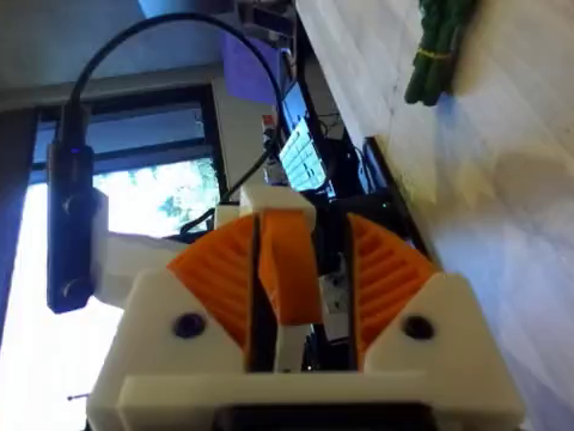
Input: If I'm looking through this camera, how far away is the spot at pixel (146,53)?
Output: Around 398 cm.
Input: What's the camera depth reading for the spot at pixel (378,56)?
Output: 45 cm from the camera.
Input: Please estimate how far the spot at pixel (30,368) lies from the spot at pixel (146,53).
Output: Looks like 274 cm.
